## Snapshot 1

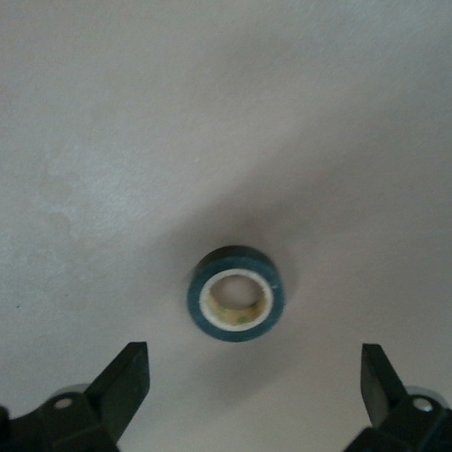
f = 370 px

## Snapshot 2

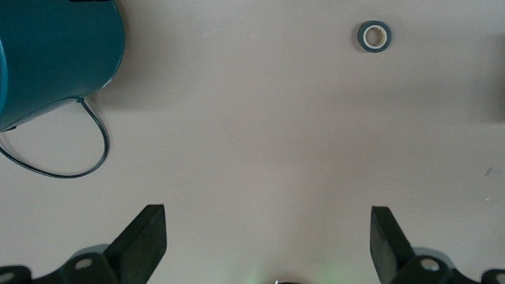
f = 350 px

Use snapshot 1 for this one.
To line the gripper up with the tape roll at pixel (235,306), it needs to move 15 millimetres left.
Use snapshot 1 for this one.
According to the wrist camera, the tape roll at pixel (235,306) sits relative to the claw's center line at 12 millimetres up.
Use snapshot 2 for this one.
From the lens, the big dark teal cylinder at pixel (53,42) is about 423 millimetres away.
